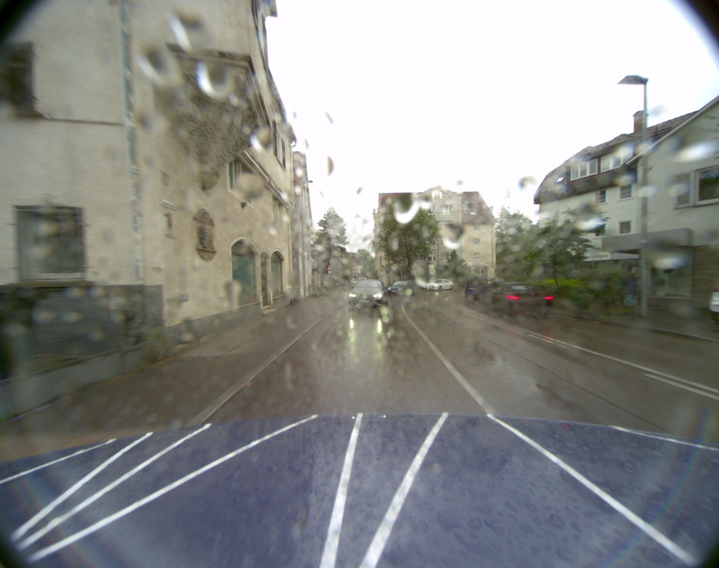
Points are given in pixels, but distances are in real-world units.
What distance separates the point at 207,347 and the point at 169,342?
44.6 inches

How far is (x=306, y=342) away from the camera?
6.78 metres

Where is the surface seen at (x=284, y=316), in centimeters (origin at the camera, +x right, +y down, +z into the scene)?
(-324, 128, 1071)

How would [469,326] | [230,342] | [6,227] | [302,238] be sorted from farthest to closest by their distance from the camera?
[302,238], [469,326], [230,342], [6,227]

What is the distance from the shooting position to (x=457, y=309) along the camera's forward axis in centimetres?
1291

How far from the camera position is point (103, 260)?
4403 mm

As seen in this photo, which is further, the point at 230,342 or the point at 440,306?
the point at 440,306

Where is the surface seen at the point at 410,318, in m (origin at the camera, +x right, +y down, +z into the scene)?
(1.98, 1.27, 10.12)

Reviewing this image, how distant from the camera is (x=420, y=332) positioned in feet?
24.6

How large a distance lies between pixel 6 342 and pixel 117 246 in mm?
2039

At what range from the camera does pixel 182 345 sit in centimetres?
522

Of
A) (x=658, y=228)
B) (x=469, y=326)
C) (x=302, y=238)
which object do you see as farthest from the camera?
(x=302, y=238)

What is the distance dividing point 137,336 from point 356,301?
908 cm

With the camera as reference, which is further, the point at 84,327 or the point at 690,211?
the point at 690,211

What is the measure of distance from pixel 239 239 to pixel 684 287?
18294 mm

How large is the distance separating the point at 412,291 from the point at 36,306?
23.4 meters

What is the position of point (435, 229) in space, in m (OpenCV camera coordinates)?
(11.22, -8.60, 38.13)

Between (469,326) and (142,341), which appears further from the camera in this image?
(469,326)

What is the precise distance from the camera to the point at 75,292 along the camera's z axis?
14.0ft

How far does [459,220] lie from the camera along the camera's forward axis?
42952 millimetres

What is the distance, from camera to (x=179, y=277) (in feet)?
17.0

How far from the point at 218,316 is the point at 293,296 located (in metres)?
7.51

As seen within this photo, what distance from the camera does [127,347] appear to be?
14.2 feet
